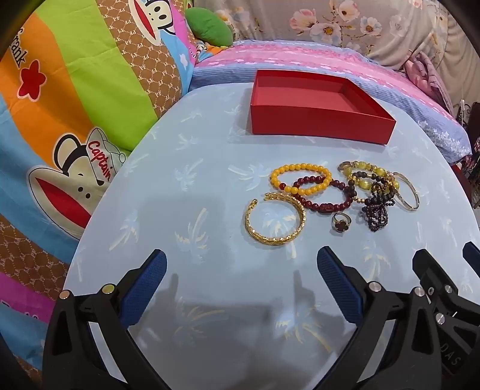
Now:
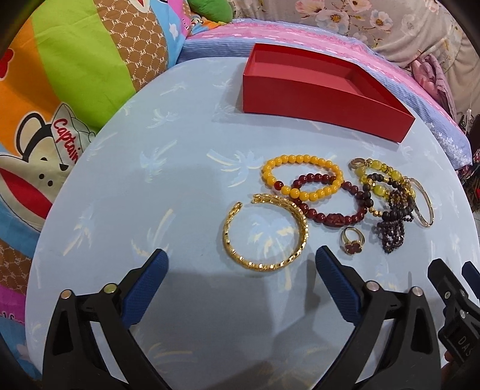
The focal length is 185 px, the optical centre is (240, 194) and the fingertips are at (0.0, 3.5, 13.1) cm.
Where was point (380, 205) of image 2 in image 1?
[365, 195]
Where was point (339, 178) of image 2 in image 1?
[328, 178]
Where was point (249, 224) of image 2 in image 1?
[263, 214]
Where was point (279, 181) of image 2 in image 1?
[282, 183]
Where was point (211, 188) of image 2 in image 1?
[233, 192]
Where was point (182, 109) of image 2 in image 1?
[203, 134]
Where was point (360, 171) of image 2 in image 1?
[346, 171]
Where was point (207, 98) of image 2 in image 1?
[221, 123]
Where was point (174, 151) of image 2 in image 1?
[201, 167]
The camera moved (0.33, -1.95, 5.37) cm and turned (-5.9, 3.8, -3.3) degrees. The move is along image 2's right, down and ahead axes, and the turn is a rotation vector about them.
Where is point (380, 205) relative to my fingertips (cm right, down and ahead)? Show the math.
Match in image 1: (365, 195)
Lens distortion: too large to triangulate
Depth ≈ 13.9 cm
Right of the camera ≈ 13.4 cm
Down from the camera ≈ 1.0 cm
Offset = (right, down, depth) - fingertips = (13.4, 1.0, 13.9) - (0.0, 3.5, 13.1) = (13.4, -2.5, 0.8) cm
Between the fingers? no
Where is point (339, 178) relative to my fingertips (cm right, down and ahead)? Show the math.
Match in image 1: (328, 178)
Lens distortion: large, but it has little effect on this depth
Corrected for the turn = (328, 178) rotated by (5.9, -3.8, 3.3) degrees = (316, 164)
Disparity in x = 316 - 339 = -23 px
Pixels from centre = 316 - 240 = 76 px
Depth = (focal length * move right - pixels from centre * move ahead) / disparity = (185 * 0.33 - 76 * 5.37) / (-23) = (61.05 - 408.12) / (-23) = -347.07 / (-23) = 15.1 cm
Right of the camera ≈ 9.1 cm
Down from the camera ≈ -1.5 cm
Offset = (right, down, depth) - fingertips = (9.1, -1.5, 15.1) - (0.0, 3.5, 13.1) = (9.1, -5.0, 2.0) cm
Between the fingers? no
